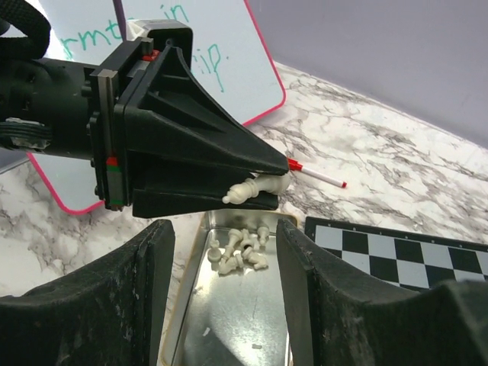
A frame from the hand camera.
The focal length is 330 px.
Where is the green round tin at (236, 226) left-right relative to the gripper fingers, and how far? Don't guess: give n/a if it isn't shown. n/a
